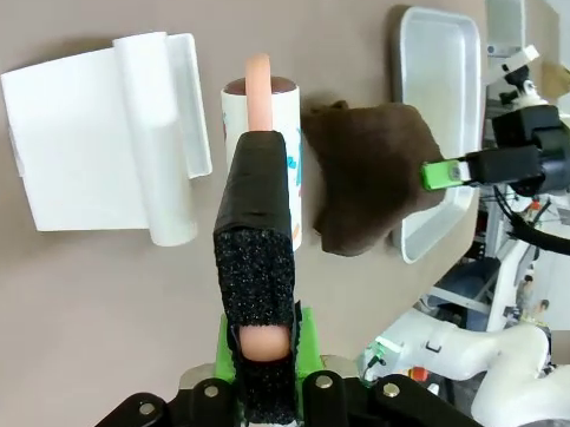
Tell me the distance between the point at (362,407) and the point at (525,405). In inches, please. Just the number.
30.8
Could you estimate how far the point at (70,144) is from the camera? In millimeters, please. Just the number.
216
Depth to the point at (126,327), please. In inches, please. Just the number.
12.2
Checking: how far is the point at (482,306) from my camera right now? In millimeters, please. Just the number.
2055
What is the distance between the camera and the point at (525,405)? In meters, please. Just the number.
0.668
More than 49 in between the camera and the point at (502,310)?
yes
